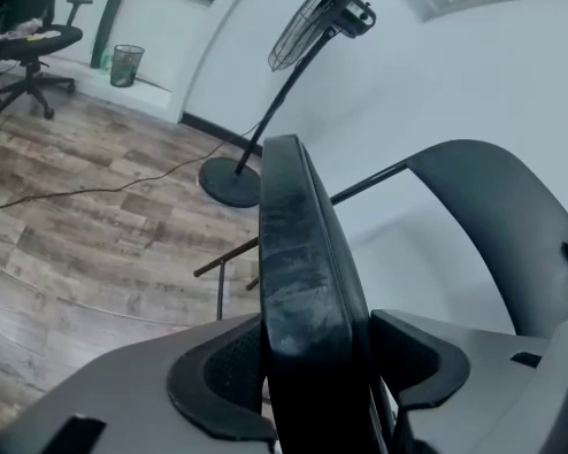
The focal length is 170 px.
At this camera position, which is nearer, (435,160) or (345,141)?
(435,160)

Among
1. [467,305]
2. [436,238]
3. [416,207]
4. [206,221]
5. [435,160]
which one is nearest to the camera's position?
[435,160]

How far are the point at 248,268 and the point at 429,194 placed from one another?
79.6 cm

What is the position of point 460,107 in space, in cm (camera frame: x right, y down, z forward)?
(61.6, -45.5, 35.7)

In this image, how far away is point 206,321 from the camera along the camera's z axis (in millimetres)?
591

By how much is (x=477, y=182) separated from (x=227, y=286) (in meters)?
0.822

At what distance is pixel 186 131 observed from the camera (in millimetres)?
1139

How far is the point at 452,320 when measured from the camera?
29.1 cm

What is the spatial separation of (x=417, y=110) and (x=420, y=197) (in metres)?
0.423

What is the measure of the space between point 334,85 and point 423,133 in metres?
0.816

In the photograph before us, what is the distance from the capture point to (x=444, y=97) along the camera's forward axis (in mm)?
417

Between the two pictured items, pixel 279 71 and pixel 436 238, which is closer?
pixel 436 238

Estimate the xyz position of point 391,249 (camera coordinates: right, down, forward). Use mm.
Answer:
(367, 81, 523)

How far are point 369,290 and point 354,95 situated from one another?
3.988ft

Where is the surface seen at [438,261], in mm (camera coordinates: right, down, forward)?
(433, 100, 370)

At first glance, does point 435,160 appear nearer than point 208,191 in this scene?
Yes

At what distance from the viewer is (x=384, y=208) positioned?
0.585m

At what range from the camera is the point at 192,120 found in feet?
3.742

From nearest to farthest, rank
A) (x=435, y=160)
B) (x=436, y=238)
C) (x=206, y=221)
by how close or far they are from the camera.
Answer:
1. (x=435, y=160)
2. (x=436, y=238)
3. (x=206, y=221)

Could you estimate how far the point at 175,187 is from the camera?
851 mm

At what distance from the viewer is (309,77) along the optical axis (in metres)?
0.949

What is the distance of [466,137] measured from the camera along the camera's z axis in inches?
13.41

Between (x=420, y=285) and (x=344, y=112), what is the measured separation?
1141 millimetres
